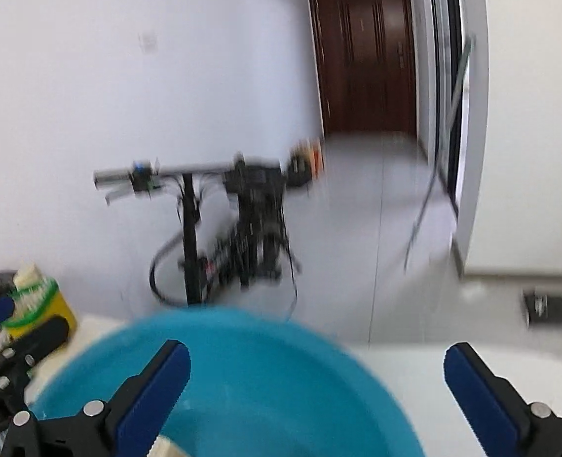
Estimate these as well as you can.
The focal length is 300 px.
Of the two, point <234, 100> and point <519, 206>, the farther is point <234, 100>.
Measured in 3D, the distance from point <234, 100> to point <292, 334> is 1.67 m.
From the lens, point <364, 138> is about 3.74 m away.
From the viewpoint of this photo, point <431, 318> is 1.20 m away.
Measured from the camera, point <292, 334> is 0.24 m away.
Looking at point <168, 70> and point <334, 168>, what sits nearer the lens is point <168, 70>.
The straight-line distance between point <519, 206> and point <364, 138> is 2.89 m.
